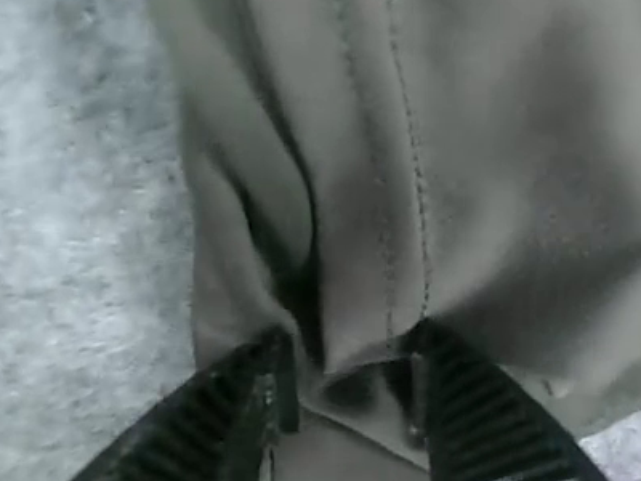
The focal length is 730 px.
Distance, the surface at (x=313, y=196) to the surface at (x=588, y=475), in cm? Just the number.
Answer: 5.8
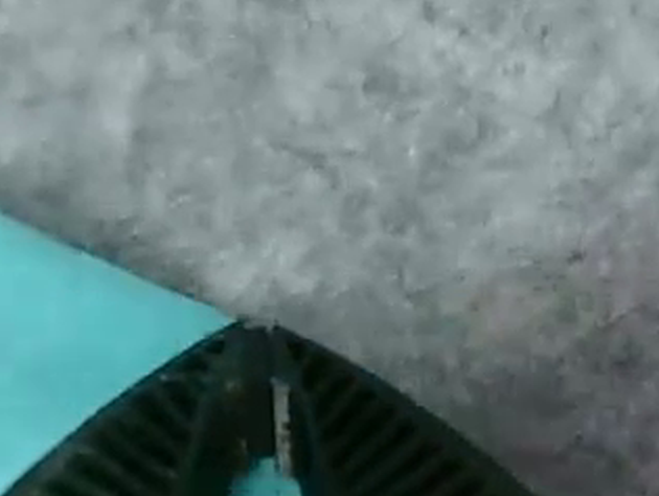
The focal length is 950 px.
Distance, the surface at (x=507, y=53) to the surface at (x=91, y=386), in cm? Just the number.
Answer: 6.6
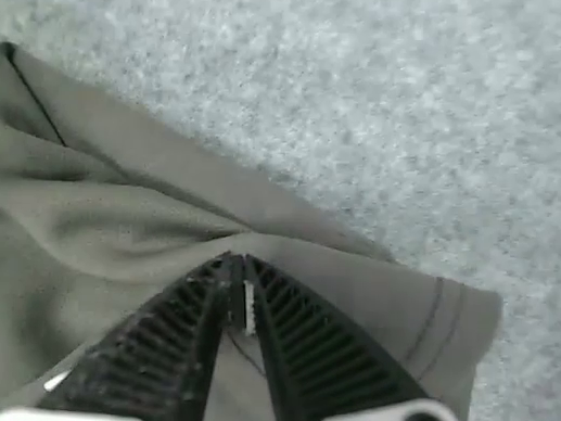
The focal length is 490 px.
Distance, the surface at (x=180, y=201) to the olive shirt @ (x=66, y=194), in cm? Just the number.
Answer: 3.3
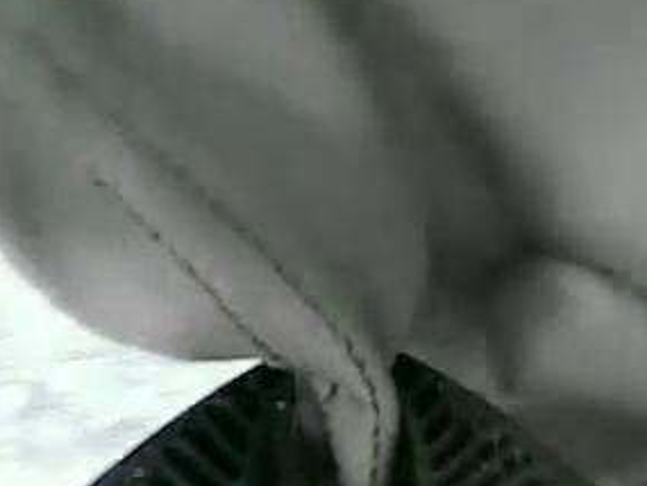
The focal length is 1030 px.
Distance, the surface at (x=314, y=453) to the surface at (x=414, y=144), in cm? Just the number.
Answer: 5.5
